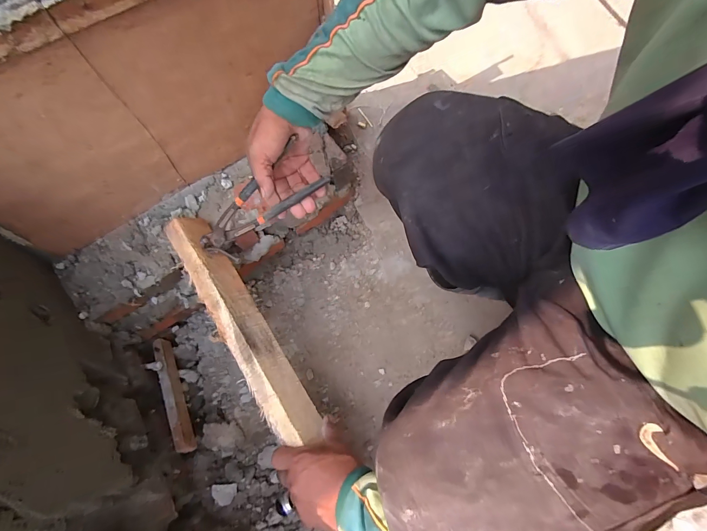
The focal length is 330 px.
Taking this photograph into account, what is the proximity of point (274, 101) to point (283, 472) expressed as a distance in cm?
46.7

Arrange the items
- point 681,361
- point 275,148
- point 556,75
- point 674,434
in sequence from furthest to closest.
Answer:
point 556,75, point 275,148, point 674,434, point 681,361

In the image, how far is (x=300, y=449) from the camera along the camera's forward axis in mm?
429

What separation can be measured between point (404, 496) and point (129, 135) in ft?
1.75

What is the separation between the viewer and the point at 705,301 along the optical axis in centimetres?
19.0

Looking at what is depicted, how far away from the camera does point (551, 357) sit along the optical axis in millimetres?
283

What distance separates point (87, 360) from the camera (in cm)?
51.8

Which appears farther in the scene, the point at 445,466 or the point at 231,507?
the point at 231,507

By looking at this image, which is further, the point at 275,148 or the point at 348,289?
the point at 348,289

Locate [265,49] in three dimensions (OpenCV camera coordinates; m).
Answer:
(-0.125, -0.306, 0.475)

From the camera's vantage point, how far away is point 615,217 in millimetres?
165

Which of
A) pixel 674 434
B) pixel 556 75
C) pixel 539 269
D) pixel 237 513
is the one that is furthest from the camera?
pixel 556 75

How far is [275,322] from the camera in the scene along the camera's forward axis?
26.65 inches

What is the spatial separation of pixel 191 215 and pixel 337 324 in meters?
0.34

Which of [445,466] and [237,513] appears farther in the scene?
[237,513]

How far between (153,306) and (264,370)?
26.7 centimetres

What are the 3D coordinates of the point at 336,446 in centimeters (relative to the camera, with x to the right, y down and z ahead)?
(-2.2, 23.7, 43.9)

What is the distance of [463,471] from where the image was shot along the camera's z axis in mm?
237

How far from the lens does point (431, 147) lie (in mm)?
286

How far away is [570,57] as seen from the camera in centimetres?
84.0

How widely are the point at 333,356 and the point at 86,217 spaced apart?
468 millimetres

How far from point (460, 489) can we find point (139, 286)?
1.772ft

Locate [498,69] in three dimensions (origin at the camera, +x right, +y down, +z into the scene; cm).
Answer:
(36.3, -49.1, 84.1)
